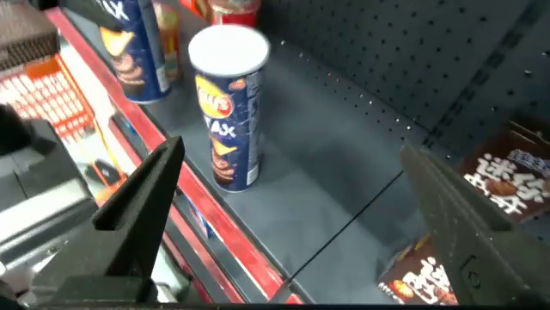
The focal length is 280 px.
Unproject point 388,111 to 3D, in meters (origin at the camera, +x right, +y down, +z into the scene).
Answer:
(0.192, -0.073, 0.475)

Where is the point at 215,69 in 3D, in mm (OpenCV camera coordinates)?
(-48, -70, 229)

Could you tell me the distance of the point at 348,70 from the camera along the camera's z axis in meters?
0.489

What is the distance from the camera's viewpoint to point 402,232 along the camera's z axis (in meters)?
0.367

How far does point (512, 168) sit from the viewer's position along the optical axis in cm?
31.1

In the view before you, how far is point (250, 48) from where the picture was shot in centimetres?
24.6

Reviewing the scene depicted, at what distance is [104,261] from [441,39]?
42.7cm

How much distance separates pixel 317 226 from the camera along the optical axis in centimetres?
36.7

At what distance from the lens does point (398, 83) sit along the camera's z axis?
0.434m

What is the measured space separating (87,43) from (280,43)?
1.269 ft

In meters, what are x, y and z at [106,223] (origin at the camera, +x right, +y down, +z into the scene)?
(-0.047, 0.019, 0.079)

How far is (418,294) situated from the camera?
0.930 ft

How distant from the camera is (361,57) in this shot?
1.501 ft

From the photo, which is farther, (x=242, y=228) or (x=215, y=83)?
(x=242, y=228)

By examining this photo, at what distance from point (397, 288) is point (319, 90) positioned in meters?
0.342

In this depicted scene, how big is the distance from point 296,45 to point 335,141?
0.229 meters

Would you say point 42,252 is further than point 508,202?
Yes

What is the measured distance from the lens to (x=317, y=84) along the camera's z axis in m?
0.524

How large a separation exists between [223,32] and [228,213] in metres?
0.222

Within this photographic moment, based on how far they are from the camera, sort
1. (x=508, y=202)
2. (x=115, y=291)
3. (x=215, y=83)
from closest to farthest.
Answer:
1. (x=115, y=291)
2. (x=215, y=83)
3. (x=508, y=202)

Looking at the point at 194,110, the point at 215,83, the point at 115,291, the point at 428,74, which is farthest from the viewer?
the point at 194,110

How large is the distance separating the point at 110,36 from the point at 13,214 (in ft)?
1.133

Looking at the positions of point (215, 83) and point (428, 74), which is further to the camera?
point (428, 74)
